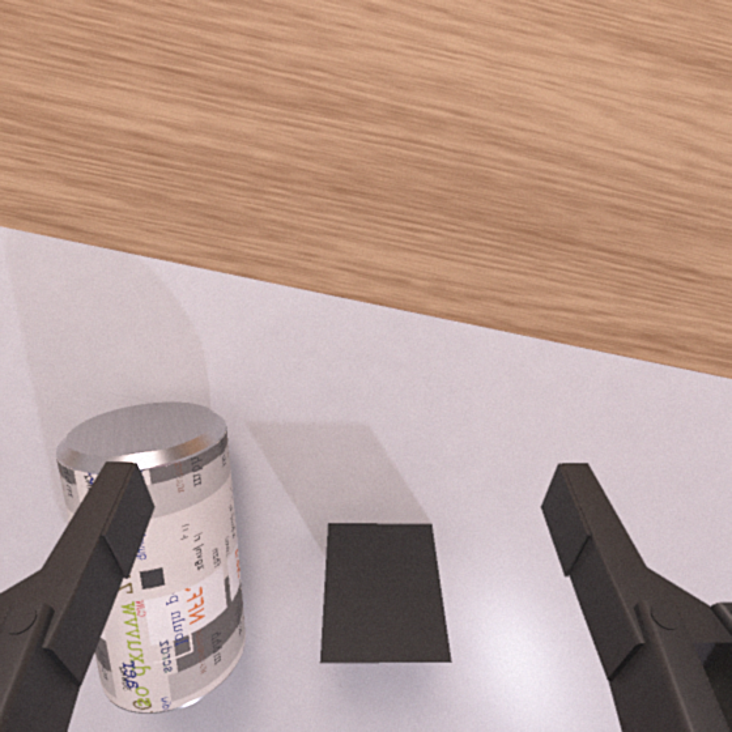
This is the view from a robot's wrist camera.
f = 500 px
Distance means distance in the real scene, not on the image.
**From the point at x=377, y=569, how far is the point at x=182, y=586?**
9.0 cm.

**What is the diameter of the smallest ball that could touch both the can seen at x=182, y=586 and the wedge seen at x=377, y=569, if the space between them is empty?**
4.0 cm.

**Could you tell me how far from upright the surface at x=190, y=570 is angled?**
50 deg.

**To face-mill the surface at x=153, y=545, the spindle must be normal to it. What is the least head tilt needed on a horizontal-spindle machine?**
71 deg.

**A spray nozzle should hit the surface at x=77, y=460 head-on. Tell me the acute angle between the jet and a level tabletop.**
39 deg.

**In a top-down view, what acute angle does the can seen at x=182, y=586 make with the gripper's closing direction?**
89 deg.

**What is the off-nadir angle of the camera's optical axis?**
16 deg.

